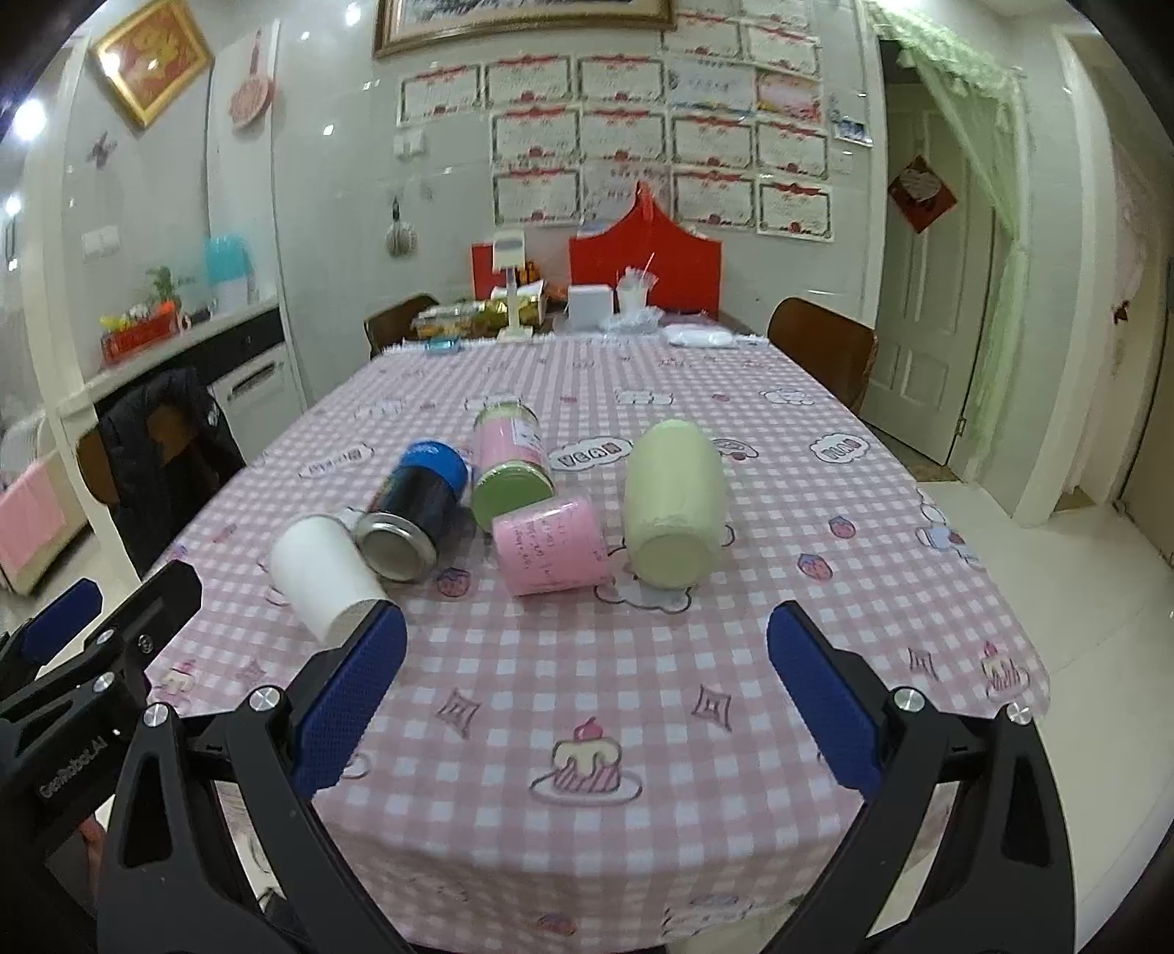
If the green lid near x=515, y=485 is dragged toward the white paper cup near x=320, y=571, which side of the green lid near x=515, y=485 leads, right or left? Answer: left
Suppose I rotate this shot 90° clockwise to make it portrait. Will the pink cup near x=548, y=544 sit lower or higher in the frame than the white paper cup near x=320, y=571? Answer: lower
